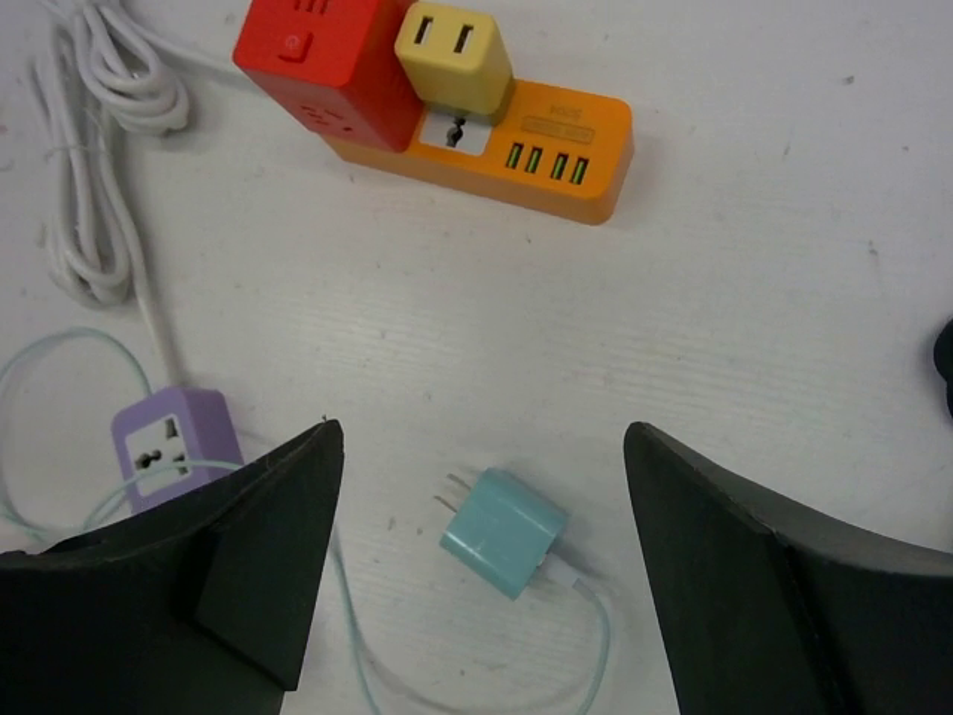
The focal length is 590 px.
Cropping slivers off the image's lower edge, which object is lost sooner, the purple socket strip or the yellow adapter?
the purple socket strip
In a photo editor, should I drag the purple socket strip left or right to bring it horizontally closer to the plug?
right
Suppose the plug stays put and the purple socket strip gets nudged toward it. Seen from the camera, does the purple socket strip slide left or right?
right
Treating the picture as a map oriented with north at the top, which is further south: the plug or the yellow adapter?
the plug
